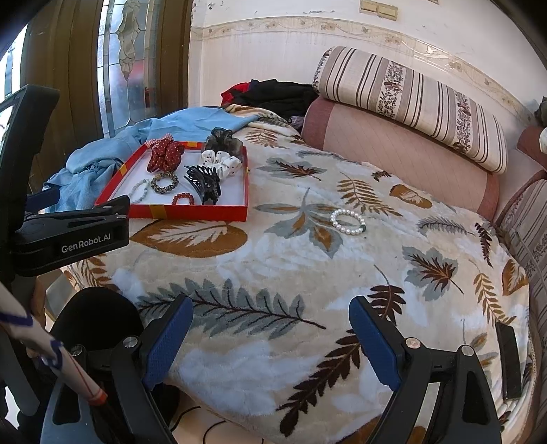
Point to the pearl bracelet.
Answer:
(348, 222)

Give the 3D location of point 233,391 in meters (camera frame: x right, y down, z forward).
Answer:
(-0.037, 0.153, 0.149)

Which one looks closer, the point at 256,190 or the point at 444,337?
the point at 444,337

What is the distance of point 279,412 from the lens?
5.41 inches

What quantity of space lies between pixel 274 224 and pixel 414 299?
245mm

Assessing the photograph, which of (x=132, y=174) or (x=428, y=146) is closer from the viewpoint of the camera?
(x=132, y=174)

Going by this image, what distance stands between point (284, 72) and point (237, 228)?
37.26 inches

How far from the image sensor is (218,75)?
1063 millimetres

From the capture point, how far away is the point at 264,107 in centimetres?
79.9

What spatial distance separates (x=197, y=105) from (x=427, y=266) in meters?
1.490

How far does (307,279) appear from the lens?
260 mm

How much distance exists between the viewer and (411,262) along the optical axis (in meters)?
0.308

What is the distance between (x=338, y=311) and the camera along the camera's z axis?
22.5 centimetres

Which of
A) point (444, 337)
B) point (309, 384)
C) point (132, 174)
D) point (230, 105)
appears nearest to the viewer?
point (309, 384)

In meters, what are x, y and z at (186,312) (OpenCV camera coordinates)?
(-0.046, 0.047, 0.099)

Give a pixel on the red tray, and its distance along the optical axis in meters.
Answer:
(190, 210), 0.306 meters

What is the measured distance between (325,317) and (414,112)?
0.649 meters

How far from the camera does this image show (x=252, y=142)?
2.055 feet

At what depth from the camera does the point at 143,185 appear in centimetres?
35.6
